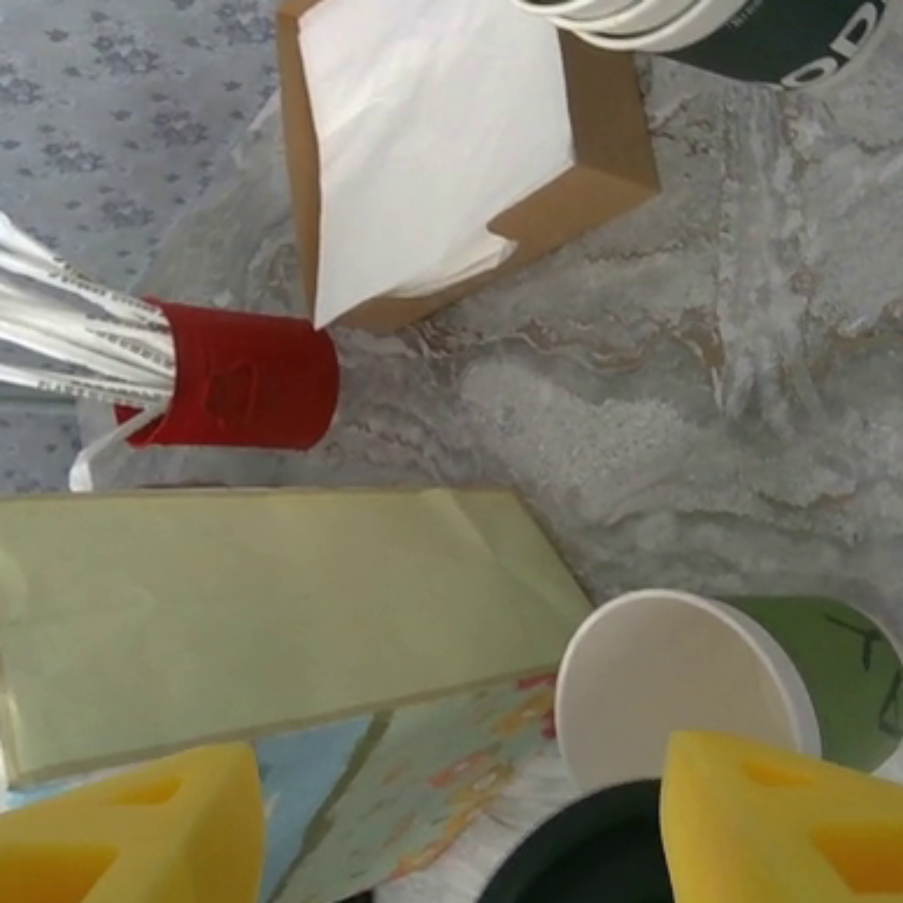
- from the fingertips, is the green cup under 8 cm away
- No
